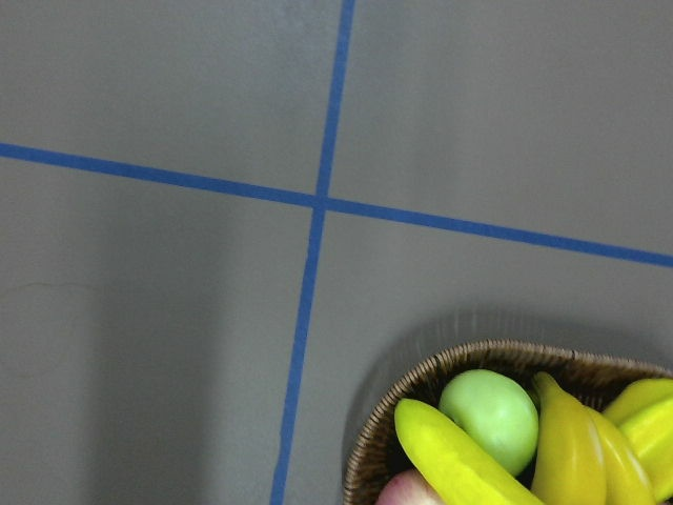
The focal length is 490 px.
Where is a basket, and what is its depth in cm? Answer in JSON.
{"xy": [594, 378], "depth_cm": 37.1}
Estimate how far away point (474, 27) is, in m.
0.40
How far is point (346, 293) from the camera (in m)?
0.38
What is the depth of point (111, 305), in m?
0.36
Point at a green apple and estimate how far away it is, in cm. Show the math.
Position in the image: (485, 402)
Edges: (474, 439), (521, 387)
Apparent size = √((521 - 474)² + (439 - 387)²) = 70 px
Actual size ≈ 4.8 cm
Depth = focal length · actual size / apparent size = 490 · 4.8 / 70 = 33.6 cm
